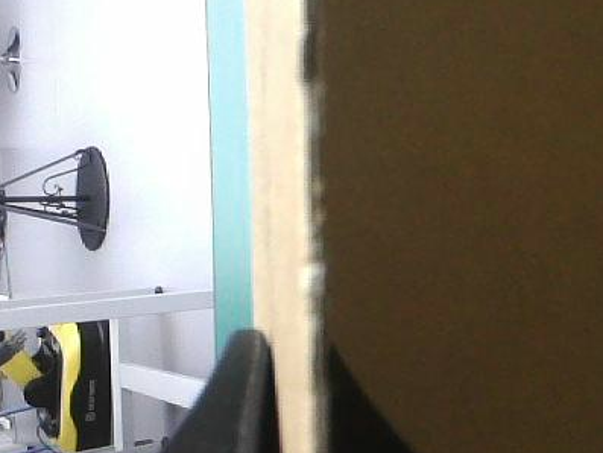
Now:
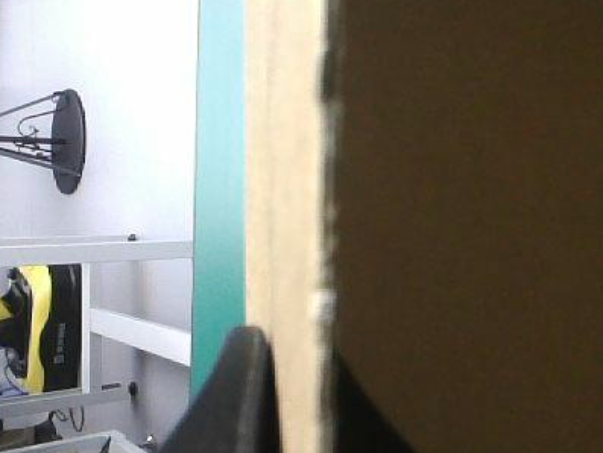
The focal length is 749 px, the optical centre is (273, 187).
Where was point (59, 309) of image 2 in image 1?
[89, 366]
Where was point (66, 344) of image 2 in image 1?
[97, 401]
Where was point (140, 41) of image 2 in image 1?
[157, 96]
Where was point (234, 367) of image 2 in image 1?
on the gripper
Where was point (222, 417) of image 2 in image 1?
on the gripper
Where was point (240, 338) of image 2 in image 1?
on the gripper
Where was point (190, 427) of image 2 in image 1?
on the gripper
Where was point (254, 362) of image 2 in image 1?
on the gripper
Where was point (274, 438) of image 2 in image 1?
on the gripper
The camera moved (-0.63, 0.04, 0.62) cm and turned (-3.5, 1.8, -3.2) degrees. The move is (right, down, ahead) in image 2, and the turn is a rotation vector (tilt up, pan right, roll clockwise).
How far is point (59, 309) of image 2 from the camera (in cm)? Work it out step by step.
Match in image 1: (89, 366)
Lens distortion: small
Corrected for the turn = (89, 366) rotated by (3.5, -1.8, 3.2) degrees = (58, 308)
Disparity in x = 58 − 59 = -1 px, too small to triangulate
Depth ≈ 263.6 cm
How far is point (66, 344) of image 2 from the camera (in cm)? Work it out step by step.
Match in image 1: (97, 401)
Lens distortion: small
Corrected for the turn = (97, 401) rotated by (3.5, -1.8, 3.2) degrees = (64, 343)
Disparity in x = 64 − 66 = -2 px, too small to triangulate
Depth ≈ 264.8 cm
